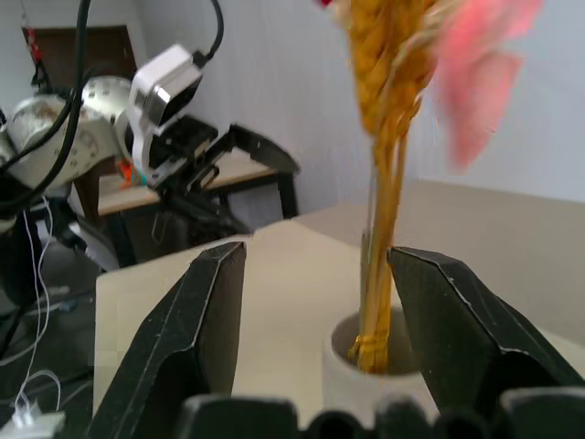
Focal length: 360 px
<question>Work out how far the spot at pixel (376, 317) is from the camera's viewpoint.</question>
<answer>16.1 centimeters</answer>
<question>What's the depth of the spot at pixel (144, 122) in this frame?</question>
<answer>25.9 centimeters</answer>
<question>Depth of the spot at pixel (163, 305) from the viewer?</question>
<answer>6.9 centimeters</answer>
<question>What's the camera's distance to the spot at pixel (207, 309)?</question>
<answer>6.6 centimeters</answer>
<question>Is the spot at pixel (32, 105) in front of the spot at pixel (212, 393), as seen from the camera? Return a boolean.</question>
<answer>false</answer>
